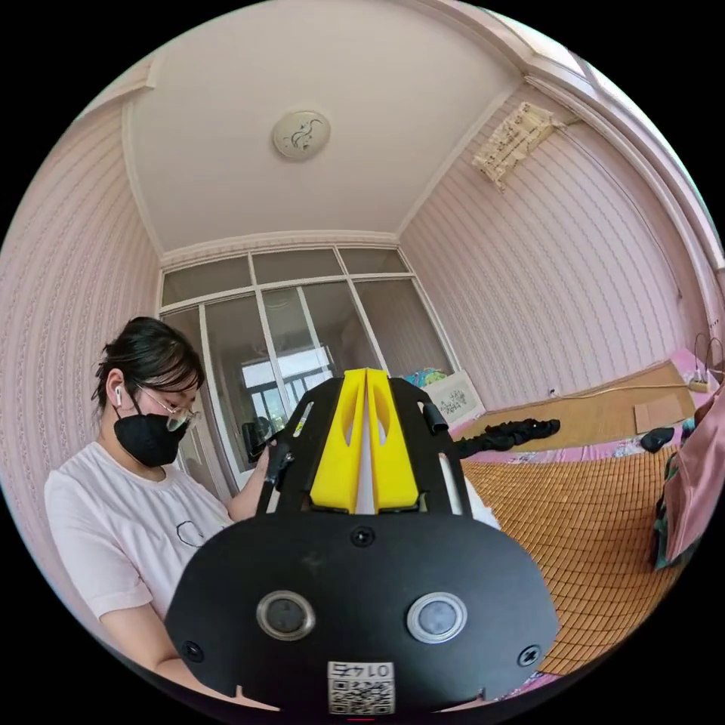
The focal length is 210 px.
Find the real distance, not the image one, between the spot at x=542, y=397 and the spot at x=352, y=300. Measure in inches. About 90.4 inches.
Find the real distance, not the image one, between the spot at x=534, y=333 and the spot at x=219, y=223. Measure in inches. About 130.9 inches.
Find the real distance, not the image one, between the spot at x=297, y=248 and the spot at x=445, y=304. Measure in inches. About 74.7 inches.
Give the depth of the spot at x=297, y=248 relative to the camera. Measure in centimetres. About 225.7 centimetres.
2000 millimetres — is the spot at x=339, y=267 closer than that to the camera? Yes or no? No.
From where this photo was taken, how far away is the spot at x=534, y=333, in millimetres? About 1547 millimetres.
